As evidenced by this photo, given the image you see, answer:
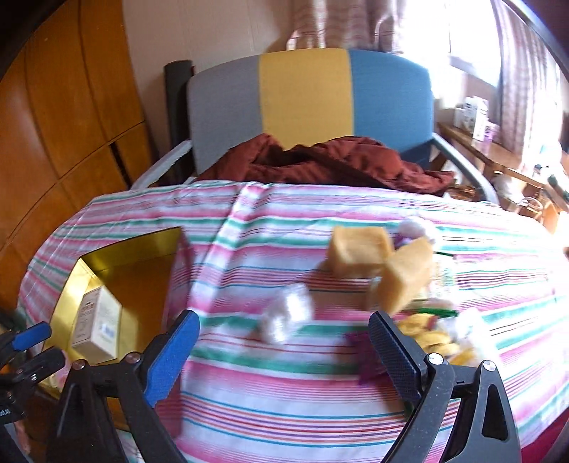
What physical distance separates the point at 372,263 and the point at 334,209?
158 mm

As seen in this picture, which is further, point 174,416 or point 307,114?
point 307,114

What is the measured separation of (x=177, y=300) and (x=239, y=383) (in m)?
0.115

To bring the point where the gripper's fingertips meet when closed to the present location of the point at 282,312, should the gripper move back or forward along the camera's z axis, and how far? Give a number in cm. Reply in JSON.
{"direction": "forward", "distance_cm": 8.1}

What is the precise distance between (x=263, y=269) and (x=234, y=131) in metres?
0.811

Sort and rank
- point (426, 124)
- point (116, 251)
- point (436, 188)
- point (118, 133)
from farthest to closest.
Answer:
point (118, 133) > point (426, 124) > point (436, 188) > point (116, 251)

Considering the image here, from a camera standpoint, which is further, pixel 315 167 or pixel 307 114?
pixel 307 114

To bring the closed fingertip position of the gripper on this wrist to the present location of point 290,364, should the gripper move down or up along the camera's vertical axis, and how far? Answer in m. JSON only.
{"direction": "down", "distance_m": 0.079}

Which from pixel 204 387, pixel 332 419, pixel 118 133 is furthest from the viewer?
pixel 118 133

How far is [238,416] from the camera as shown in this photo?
16.2 cm

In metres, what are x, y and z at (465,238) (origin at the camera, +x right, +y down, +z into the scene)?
(0.327, -0.021, 0.292)

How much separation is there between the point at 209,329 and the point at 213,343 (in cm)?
2.2

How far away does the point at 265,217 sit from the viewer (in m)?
0.365

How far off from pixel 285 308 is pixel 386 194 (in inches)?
12.45

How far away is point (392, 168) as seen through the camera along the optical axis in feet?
1.556

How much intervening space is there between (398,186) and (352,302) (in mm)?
338

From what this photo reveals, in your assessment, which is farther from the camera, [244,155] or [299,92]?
[299,92]

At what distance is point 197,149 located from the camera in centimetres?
93.1

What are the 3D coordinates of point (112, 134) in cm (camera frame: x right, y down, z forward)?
(-96.7, -64.8, 82.1)

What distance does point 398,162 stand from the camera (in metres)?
0.475

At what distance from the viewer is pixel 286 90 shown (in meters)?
0.718

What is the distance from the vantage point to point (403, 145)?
747 mm

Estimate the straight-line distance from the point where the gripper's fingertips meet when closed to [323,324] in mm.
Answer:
118

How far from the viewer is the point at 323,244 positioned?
0.313m

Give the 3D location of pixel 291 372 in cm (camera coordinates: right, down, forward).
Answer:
(0.8, 12.2, 19.4)

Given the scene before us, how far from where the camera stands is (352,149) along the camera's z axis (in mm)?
493

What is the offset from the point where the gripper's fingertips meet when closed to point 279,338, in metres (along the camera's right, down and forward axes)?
(-0.005, 0.052, 0.077)
